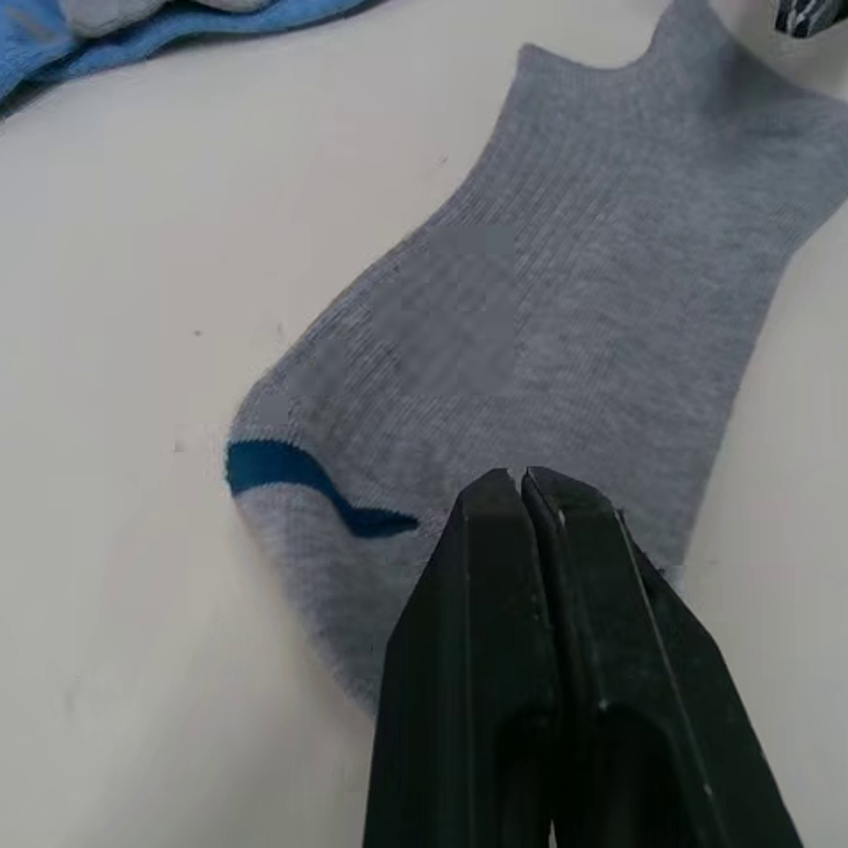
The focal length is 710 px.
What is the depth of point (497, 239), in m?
0.148
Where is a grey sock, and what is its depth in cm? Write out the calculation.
Pixel: (566, 322)
Opposite edges: (403, 242), (704, 483)
Apparent span = sqrt((704 - 403)^2 + (483 - 242)^2) = 386 px
True span ≈ 7.6 cm
Distance = focal length * true span / apparent span = 710 * 7.6 / 386 = 14.0 cm
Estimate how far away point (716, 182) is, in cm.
16.1
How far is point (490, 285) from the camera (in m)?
0.140
